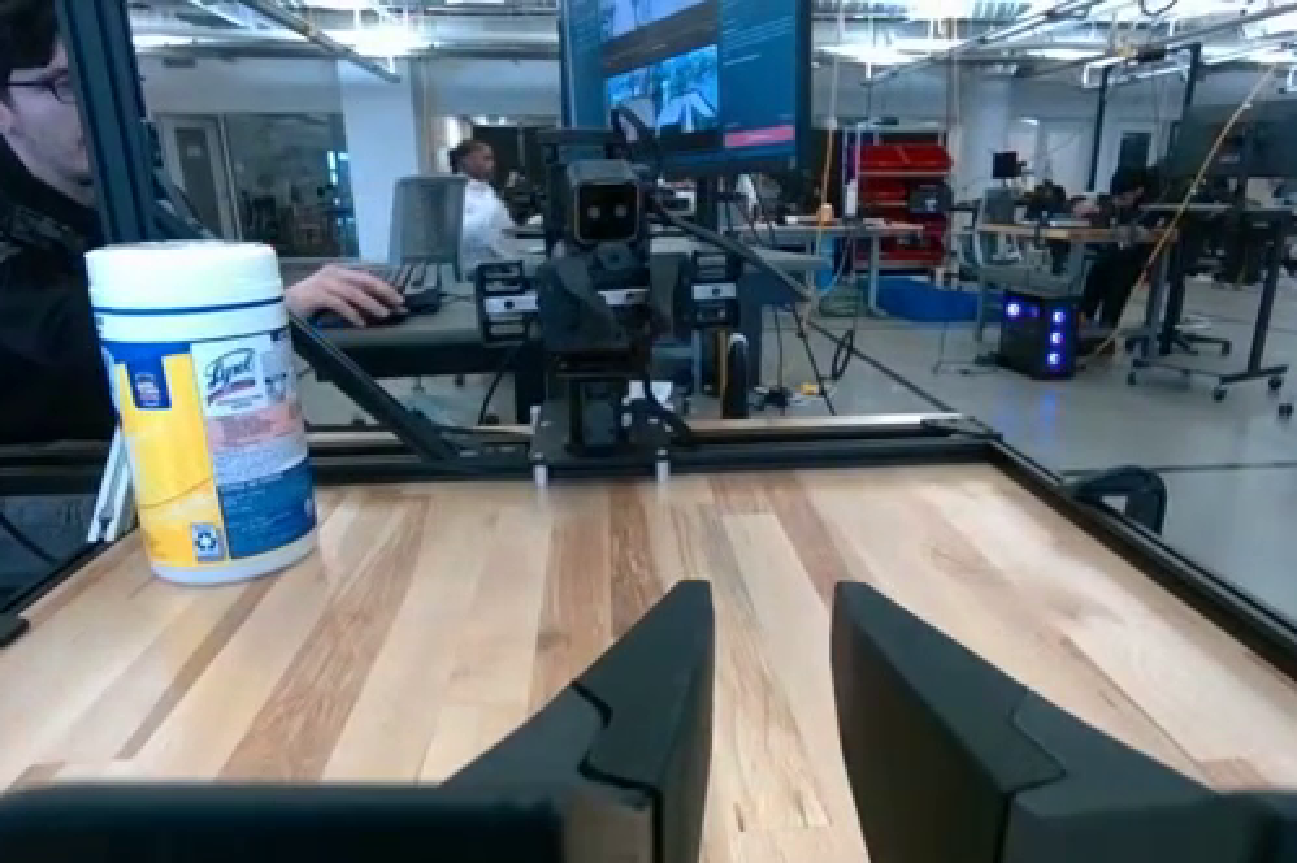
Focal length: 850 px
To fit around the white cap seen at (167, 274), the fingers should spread 4.0 centimeters.
